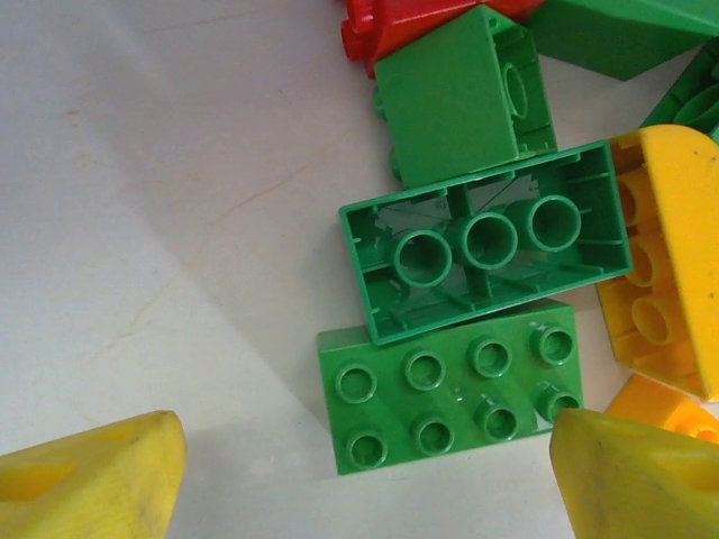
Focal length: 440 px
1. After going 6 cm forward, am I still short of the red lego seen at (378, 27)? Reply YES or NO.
NO
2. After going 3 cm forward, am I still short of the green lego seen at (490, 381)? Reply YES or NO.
NO
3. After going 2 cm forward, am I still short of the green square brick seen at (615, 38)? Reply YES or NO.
YES
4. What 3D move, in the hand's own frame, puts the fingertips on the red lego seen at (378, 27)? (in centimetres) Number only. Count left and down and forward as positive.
-0.2, -7.8, 3.6
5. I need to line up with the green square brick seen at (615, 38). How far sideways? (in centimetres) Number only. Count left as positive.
-5.9
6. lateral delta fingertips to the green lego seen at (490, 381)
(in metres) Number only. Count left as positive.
-0.030
